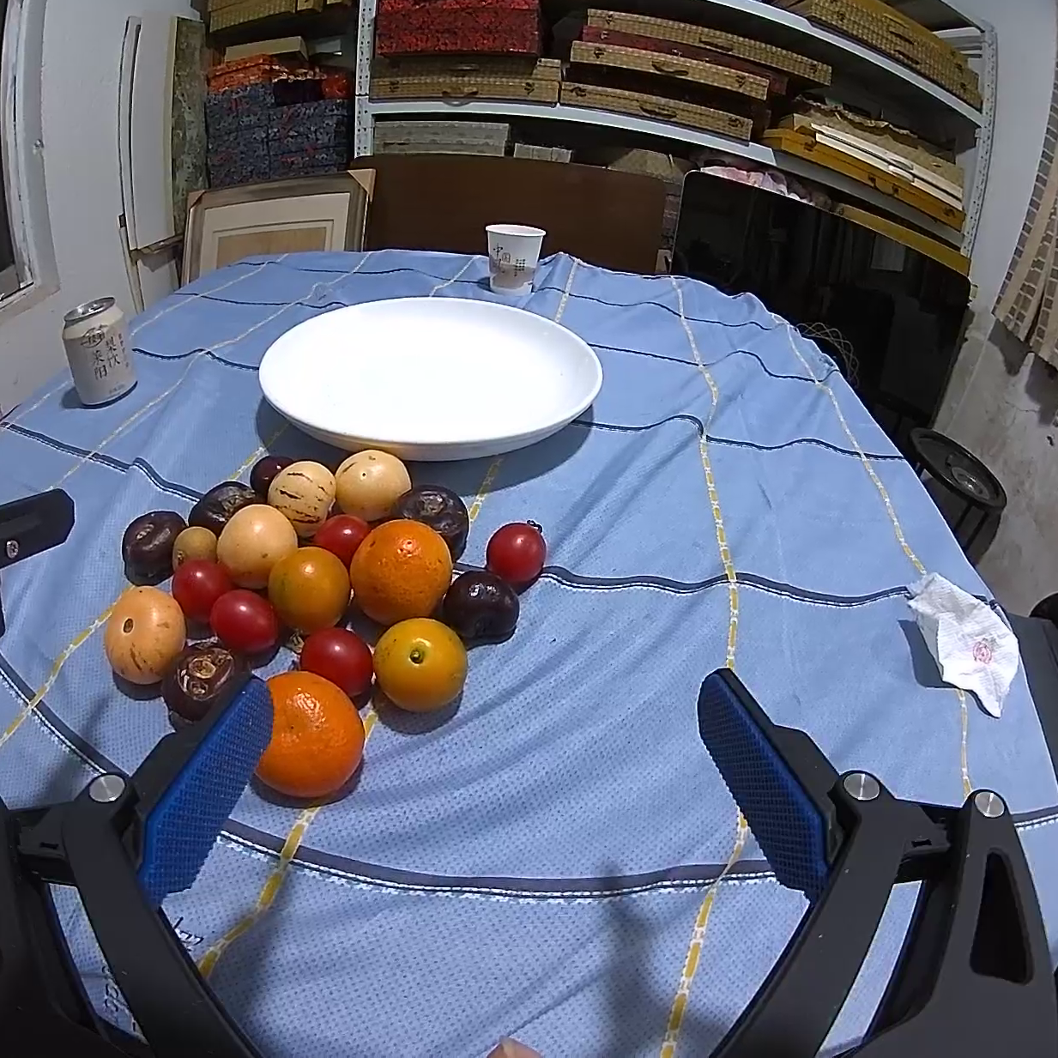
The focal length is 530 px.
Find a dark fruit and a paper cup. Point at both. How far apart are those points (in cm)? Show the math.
Dark fruit: pixel (435, 505), depth ≈ 27.2 cm
Paper cup: pixel (511, 246), depth ≈ 56.8 cm
Gap in the image plane ≈ 32.9 cm
Depth gap = 56.8 − 27.2 = 29.6 cm
Distance = √(gap in the image plane² + depth gap²) = √(32.9² + 29.6²) = 44.3 cm
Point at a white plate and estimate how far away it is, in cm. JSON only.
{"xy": [411, 377], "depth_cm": 40.6}
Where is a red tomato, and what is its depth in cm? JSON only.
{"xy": [335, 653], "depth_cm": 19.6}
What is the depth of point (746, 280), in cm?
118.0
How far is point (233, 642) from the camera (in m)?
0.20
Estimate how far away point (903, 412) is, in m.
1.27
